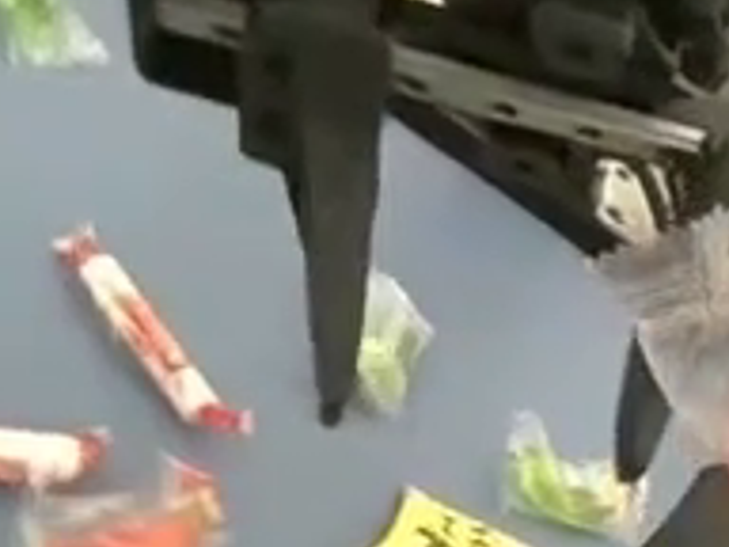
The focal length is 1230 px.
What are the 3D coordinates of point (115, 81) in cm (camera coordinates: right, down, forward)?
(-9.2, -7.5, 52.8)

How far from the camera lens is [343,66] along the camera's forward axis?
0.257 meters

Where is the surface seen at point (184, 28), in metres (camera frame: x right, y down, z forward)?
(-0.036, -0.052, 0.284)

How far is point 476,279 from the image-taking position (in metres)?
0.557

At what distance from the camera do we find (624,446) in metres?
0.256

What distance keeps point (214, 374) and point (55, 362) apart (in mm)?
52

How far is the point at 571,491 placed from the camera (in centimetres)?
46.9

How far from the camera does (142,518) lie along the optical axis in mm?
364

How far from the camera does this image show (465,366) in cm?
50.3

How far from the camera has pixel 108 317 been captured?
0.422 metres

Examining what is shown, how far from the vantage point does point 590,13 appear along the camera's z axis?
0.258 meters

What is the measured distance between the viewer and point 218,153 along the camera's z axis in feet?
1.728

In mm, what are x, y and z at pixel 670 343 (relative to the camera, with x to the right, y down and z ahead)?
(28, 7, 112)

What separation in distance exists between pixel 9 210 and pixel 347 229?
212 millimetres

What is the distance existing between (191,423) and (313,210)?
16.4cm

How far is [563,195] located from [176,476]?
1.011ft
